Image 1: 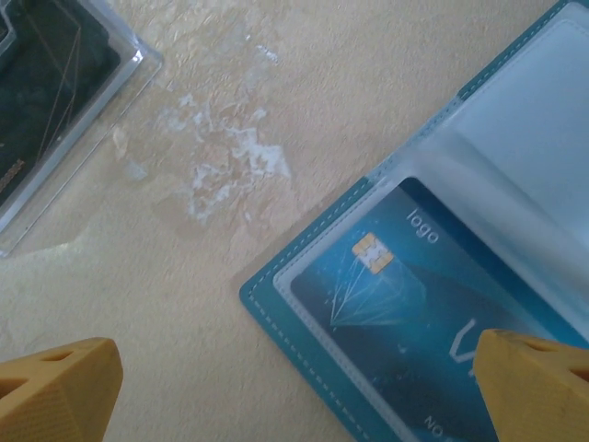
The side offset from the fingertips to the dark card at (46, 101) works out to 9.1 centimetres left.
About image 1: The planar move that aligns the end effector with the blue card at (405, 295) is 3.4 centimetres right and 0.3 centimetres up.
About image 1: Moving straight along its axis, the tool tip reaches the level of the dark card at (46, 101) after 6.6 centimetres.
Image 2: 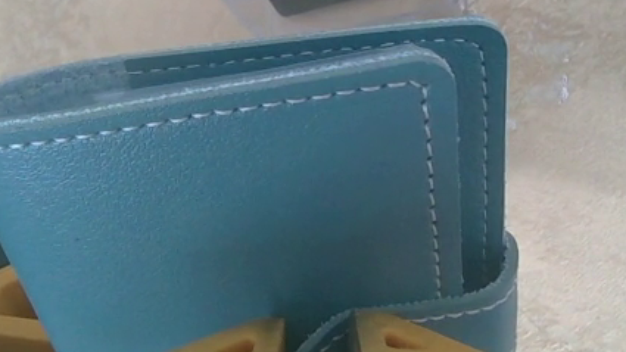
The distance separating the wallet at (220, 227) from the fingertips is 2.8 centimetres.
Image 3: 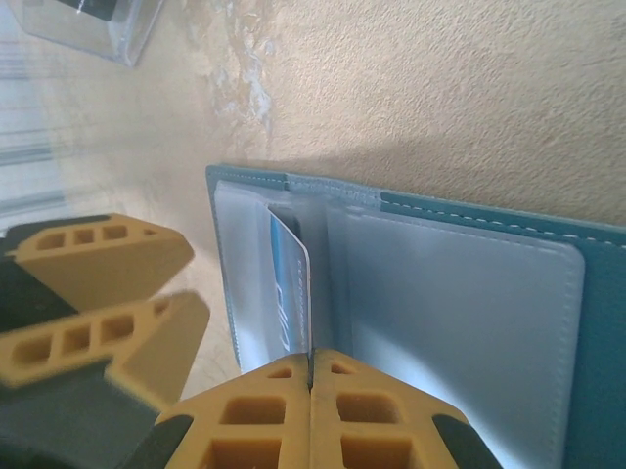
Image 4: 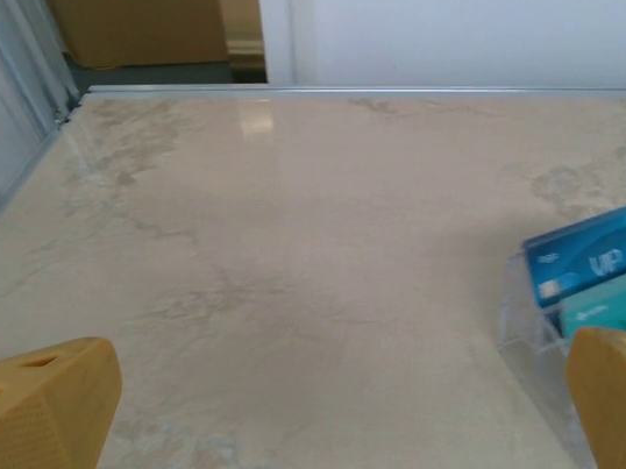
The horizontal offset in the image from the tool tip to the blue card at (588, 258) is 14.6 centimetres right.
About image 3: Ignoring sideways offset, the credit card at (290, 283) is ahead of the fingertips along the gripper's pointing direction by 3.4 centimetres.
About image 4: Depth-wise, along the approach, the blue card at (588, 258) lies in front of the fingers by 14.9 centimetres.
